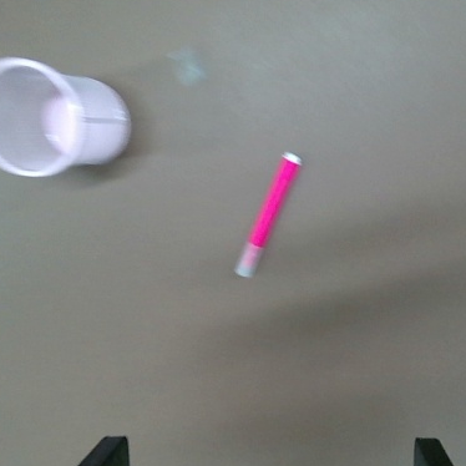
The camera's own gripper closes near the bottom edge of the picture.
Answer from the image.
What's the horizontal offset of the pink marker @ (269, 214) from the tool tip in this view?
2.4 cm left
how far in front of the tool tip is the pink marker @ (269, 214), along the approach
31.5 cm
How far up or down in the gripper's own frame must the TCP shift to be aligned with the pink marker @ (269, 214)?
8.4 cm up
